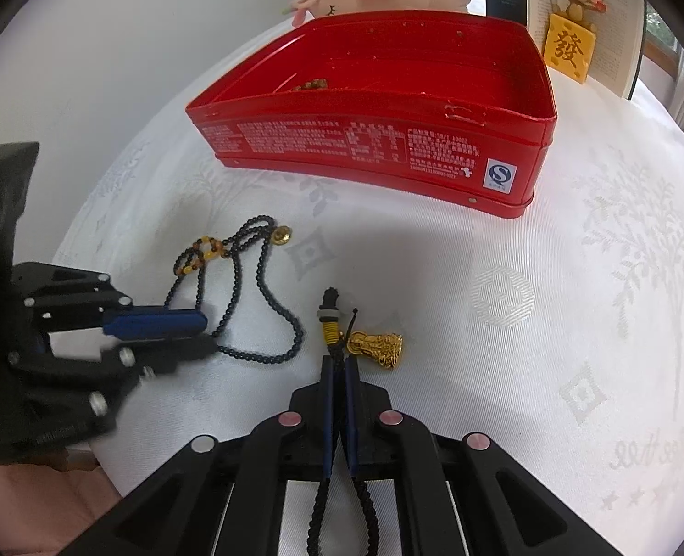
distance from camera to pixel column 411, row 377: 11.6cm
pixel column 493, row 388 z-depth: 10.4cm
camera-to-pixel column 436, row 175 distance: 13.7cm
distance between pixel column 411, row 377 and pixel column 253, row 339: 8.3cm
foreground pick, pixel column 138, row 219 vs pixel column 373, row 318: Pixel column 373, row 318
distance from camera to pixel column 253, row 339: 14.2cm
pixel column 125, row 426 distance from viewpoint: 13.5cm
